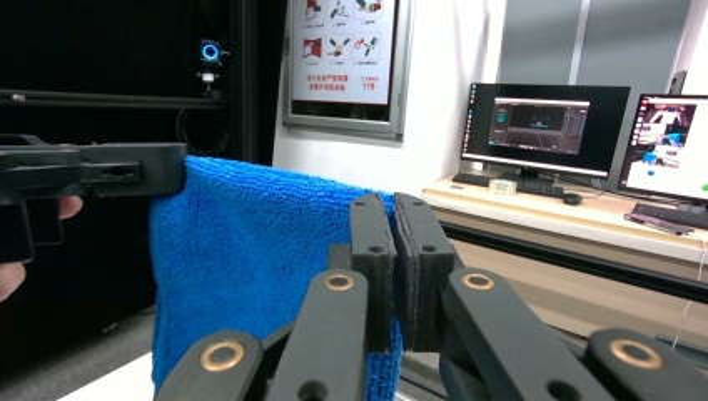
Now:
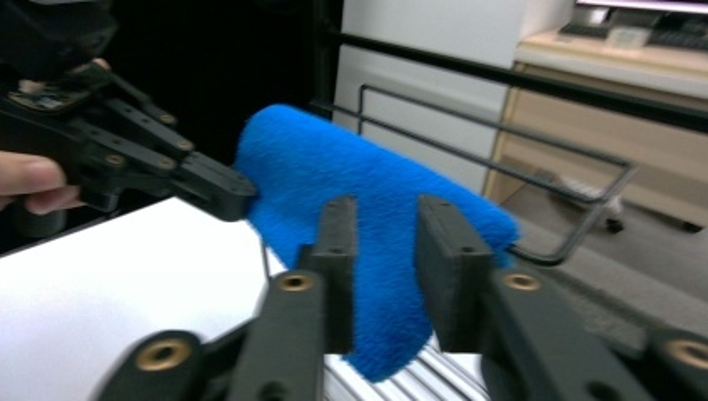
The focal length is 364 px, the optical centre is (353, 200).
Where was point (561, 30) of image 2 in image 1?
[454, 179]
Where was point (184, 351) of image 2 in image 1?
on the gripper
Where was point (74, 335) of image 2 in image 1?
out of view
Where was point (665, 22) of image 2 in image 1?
[525, 172]
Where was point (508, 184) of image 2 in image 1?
hidden
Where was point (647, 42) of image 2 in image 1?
[517, 190]
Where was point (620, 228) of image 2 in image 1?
hidden
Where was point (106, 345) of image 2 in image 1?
out of view
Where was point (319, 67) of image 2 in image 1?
hidden
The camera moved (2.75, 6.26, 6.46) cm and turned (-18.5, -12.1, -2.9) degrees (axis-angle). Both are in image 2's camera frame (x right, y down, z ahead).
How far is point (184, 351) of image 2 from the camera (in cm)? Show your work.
Same point in image 1: it moves with the camera, so can't triangulate
Depth ≈ 5.6 cm
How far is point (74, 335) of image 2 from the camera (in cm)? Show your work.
Same point in image 1: out of view, so can't triangulate
Depth ≈ 39.4 cm
